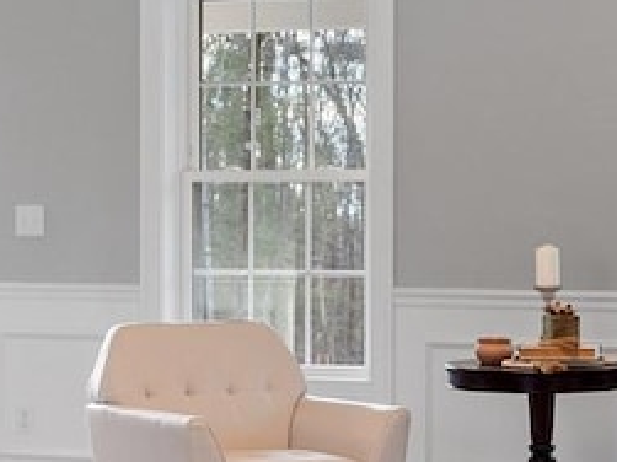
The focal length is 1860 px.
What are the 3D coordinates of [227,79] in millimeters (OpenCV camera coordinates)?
(-309, -578, 7152)

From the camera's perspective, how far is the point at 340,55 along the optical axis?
6955 mm

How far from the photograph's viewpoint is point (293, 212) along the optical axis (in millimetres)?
7030

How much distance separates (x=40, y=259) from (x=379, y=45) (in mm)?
1593

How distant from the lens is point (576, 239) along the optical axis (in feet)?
21.3

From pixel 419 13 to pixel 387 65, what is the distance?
22 cm

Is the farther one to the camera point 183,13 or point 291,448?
point 183,13

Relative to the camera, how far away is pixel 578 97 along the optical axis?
6493mm

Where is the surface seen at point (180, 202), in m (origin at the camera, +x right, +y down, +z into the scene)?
(-0.49, -0.11, 7.16)

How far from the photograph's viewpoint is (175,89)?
7.15 meters

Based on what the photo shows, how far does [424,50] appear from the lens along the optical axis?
6.70 metres

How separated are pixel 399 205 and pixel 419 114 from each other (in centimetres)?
34

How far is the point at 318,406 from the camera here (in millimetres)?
5834

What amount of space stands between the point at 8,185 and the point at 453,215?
5.94 ft

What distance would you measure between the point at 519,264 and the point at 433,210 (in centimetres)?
38

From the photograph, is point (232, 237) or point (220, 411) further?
point (232, 237)

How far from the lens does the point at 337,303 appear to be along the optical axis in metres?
6.94

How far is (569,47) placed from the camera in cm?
651

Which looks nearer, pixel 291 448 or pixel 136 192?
pixel 291 448

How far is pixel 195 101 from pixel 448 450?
167 centimetres

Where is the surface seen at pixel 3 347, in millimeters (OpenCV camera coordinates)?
(-1178, 452, 7335)
